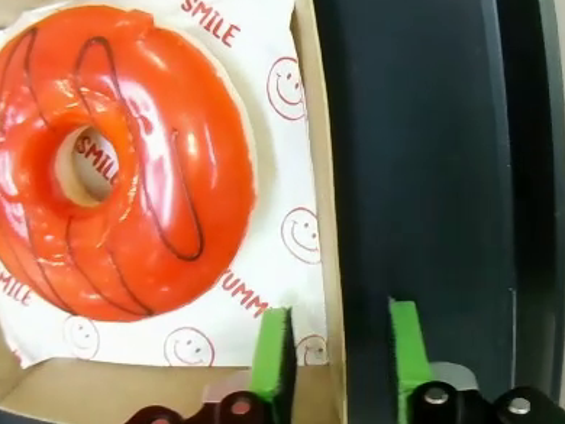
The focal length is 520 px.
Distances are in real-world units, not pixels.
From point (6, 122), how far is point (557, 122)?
6.41 inches

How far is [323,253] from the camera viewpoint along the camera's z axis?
159 mm

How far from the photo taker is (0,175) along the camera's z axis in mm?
144

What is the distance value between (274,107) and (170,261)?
0.055 m

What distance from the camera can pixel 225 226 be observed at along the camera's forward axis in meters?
0.141

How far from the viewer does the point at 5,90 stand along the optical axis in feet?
0.457

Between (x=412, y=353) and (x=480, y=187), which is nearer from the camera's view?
(x=412, y=353)

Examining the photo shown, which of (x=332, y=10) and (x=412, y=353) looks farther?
(x=332, y=10)

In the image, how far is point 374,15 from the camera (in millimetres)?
147

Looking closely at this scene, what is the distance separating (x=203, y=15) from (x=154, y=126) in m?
0.044

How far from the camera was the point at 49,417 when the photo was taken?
0.580 ft

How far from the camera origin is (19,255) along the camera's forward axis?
5.95 inches

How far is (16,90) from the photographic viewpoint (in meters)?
0.138

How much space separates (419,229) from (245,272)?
58mm

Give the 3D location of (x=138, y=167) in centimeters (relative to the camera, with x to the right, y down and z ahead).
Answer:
(-3.8, -1.2, 13.5)

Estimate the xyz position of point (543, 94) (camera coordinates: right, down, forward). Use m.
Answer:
(0.077, -0.035, 0.138)

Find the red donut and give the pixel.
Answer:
(112,177)
